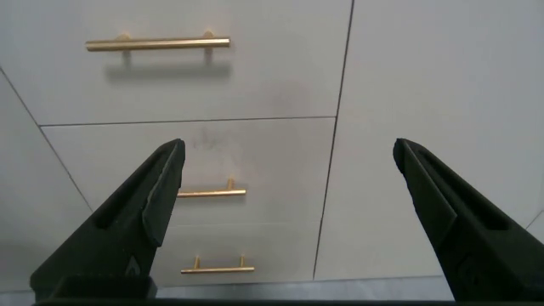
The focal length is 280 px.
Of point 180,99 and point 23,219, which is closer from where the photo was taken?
point 180,99

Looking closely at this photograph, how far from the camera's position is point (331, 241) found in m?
0.61

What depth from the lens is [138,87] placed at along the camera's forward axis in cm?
35.0

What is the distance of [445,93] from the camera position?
0.39 m

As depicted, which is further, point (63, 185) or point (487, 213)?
point (63, 185)

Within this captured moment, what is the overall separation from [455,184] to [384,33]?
0.964 ft

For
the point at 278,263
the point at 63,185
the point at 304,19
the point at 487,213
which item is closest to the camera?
the point at 487,213

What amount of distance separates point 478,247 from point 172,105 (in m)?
0.36

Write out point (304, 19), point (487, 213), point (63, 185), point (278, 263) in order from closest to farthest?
point (487, 213) < point (304, 19) < point (63, 185) < point (278, 263)

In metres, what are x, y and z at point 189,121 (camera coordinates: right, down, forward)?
(-0.113, -0.042, 0.390)

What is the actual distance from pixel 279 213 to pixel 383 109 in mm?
269

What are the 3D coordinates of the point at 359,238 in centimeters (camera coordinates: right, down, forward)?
(20.0, 19.3, 61.2)

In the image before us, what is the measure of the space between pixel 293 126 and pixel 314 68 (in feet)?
0.29

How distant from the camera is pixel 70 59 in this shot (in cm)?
32.3

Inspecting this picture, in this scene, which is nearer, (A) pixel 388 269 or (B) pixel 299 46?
(B) pixel 299 46

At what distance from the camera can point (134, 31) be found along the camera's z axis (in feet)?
1.01

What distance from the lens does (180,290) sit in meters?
0.74

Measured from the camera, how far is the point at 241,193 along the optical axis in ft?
1.53

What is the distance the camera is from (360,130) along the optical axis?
421 millimetres

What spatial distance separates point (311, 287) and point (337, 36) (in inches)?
25.10

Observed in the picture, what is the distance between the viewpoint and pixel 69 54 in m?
0.32

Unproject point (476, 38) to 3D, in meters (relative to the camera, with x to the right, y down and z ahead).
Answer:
(0.256, -0.139, 0.340)

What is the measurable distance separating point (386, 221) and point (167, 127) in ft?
1.53
